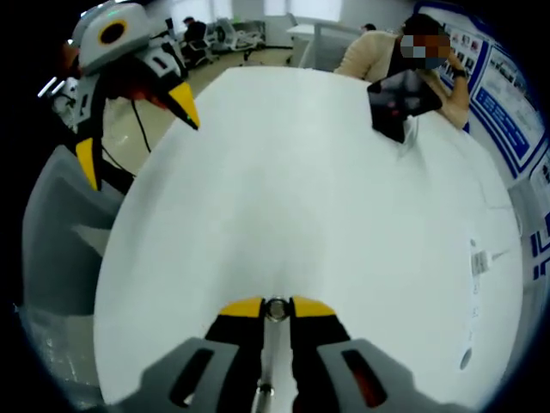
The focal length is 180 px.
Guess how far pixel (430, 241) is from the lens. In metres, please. Roughly 0.177 metres.
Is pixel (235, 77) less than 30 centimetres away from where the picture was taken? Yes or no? No.
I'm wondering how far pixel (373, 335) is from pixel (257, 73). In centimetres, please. Roughly 57.4 centimetres.
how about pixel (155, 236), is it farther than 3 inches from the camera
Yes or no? Yes.
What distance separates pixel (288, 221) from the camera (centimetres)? Roughly 19.1 centimetres.
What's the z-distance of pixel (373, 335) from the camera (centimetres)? Roughly 13.5 centimetres.
